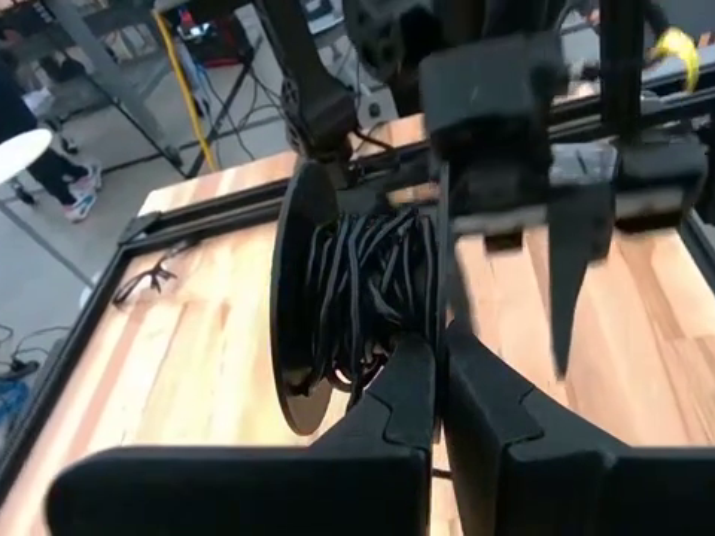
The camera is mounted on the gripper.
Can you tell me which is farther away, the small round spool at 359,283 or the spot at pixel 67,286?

spot at pixel 67,286

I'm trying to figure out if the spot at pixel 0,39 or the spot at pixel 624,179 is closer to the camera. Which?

spot at pixel 624,179

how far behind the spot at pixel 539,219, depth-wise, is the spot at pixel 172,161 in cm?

243.4

